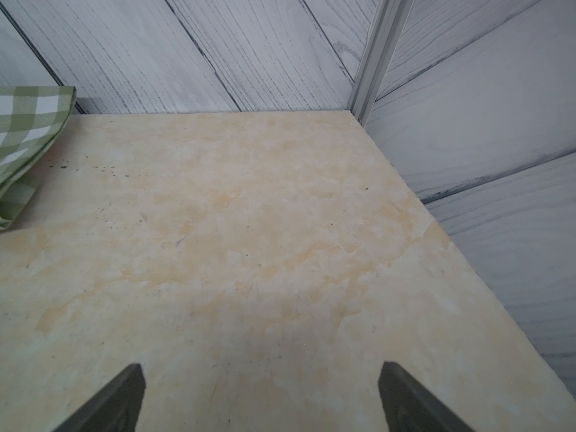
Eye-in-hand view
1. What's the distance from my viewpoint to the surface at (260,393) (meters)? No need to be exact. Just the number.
0.15
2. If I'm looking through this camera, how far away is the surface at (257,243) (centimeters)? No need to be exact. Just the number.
22
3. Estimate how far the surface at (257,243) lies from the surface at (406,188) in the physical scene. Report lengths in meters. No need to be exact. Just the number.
0.19
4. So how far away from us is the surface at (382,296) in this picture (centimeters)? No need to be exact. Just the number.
21
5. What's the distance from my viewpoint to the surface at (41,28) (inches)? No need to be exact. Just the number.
11
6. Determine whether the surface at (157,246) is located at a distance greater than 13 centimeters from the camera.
Yes.
